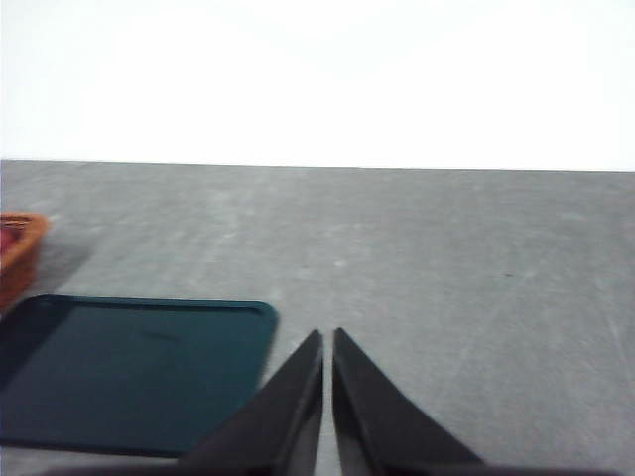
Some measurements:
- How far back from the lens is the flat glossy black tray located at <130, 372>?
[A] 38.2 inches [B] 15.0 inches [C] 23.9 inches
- [B] 15.0 inches
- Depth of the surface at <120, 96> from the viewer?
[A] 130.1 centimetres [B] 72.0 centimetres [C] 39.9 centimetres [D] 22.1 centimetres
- [B] 72.0 centimetres
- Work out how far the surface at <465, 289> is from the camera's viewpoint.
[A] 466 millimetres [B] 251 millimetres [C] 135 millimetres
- [A] 466 millimetres
